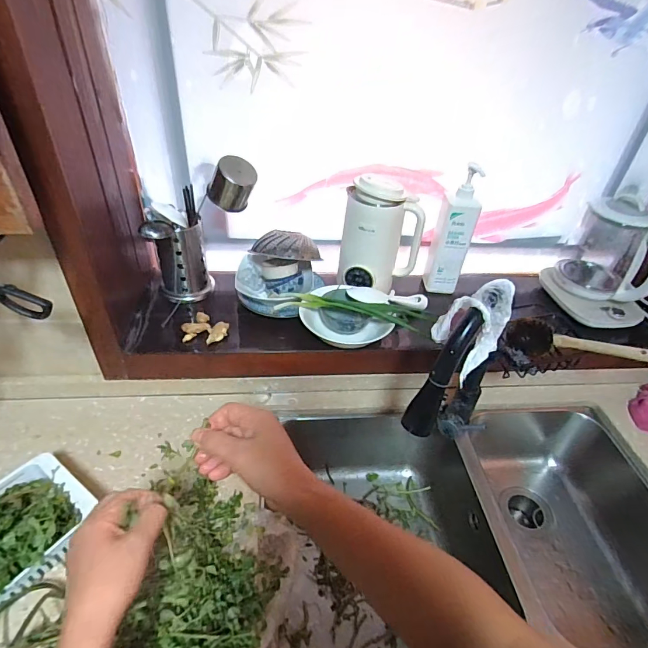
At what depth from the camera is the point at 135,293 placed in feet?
2.751

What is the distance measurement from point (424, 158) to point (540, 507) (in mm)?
786

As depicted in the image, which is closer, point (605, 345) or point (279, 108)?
point (605, 345)

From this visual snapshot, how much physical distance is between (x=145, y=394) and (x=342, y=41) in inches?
29.59

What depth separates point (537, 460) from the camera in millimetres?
937

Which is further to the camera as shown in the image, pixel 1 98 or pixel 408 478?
pixel 408 478

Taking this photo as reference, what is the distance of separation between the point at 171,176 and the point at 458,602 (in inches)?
32.92

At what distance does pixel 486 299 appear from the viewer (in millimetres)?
537

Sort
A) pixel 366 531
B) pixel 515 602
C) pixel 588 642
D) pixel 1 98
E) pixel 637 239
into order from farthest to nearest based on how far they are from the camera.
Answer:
pixel 637 239 > pixel 588 642 > pixel 515 602 > pixel 1 98 > pixel 366 531

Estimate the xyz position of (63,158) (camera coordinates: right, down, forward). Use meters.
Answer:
(-0.347, -0.221, 0.546)

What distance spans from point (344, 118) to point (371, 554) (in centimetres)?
74.3

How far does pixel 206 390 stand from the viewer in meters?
0.833

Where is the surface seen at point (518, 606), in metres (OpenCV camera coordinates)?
(0.287, 0.417, 0.604)

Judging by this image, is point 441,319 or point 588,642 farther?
point 588,642

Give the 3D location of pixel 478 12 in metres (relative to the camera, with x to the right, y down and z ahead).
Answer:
(0.259, -0.523, 0.686)

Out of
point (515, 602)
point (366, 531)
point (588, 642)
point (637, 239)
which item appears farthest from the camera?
point (637, 239)

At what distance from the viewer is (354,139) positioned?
0.816m

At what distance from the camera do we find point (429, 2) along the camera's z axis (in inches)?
26.67

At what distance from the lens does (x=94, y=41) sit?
64.1cm

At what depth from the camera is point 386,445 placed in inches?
36.88

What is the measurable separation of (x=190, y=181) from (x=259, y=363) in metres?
0.401

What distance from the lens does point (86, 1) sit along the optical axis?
0.606 m

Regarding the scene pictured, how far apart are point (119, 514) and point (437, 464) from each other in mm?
661
